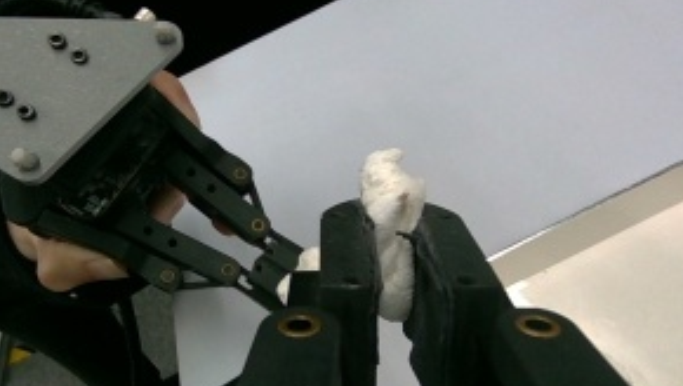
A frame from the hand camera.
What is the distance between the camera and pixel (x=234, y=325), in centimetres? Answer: It's about 27.4 cm away.
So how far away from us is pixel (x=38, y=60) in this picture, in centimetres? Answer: Approximately 14.3 cm.
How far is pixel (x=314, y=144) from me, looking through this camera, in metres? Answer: Around 0.353 m.
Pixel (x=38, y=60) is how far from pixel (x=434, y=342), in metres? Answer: About 0.132 m apart.
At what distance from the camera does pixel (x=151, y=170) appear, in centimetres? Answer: It's about 19.9 cm away.
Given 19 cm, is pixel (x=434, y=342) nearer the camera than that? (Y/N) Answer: Y
